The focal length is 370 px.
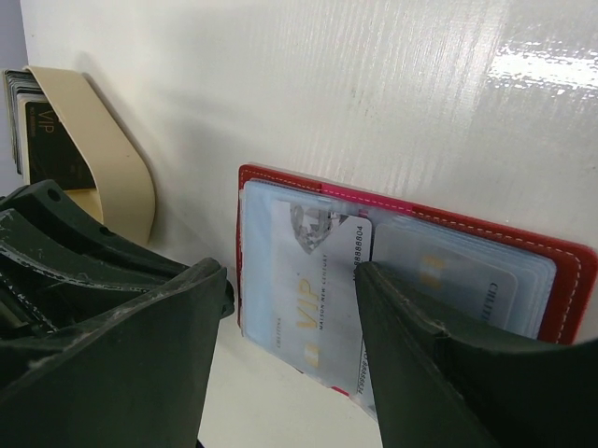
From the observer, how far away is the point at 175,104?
23.3 cm

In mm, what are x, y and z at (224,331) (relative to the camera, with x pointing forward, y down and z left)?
(249, 73, 49)

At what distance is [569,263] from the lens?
0.347 ft

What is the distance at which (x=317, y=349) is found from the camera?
0.180 m

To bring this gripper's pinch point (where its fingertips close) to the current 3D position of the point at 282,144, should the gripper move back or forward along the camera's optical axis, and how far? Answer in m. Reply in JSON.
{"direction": "forward", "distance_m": 0.027}

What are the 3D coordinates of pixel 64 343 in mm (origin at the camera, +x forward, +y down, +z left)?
(60, 20, 38)

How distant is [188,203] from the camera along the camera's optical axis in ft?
0.813

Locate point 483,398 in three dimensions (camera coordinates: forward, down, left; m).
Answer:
(0.055, 0.026, -0.028)

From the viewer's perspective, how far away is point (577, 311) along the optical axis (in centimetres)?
10.7

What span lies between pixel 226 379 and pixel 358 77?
217mm

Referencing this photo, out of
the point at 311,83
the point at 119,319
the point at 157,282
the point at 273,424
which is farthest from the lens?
the point at 273,424

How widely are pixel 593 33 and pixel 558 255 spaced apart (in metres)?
0.061

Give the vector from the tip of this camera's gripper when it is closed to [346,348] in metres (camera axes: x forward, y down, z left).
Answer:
(0.018, 0.038, -0.025)

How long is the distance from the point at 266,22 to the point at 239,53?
0.023m

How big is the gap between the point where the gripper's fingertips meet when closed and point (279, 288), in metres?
0.042

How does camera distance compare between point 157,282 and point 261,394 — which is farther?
point 261,394

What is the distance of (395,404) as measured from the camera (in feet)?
0.314

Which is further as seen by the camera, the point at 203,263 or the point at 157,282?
the point at 157,282

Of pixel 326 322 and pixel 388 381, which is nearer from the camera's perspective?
pixel 388 381

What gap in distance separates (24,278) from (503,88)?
205 millimetres

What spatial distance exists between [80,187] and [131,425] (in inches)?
12.38

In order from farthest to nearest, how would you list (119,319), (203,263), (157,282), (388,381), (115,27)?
(115,27) > (157,282) > (203,263) > (388,381) > (119,319)

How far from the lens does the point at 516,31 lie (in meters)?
0.105

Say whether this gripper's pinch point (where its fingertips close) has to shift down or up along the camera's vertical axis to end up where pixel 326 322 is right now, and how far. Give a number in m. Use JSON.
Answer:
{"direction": "down", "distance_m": 0.027}

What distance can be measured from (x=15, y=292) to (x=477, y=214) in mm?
196

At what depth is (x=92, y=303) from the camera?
0.595ft

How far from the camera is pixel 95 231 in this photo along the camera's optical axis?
202mm
